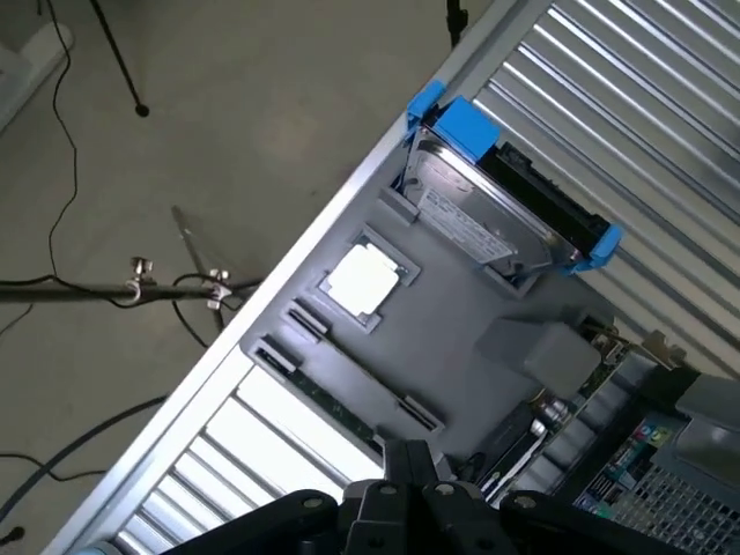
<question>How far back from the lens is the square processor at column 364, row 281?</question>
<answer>It's 34.2 centimeters away.</answer>
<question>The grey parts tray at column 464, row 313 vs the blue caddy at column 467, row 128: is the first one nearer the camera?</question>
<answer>no</answer>
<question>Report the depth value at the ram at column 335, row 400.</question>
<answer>The depth is 35.0 centimeters.</answer>
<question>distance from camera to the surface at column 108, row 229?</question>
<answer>Somewhere near 123.4 centimeters.</answer>
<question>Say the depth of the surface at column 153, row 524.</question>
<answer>The surface at column 153, row 524 sits about 35.6 centimeters away.</answer>
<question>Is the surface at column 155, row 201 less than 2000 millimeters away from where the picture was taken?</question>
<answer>yes</answer>
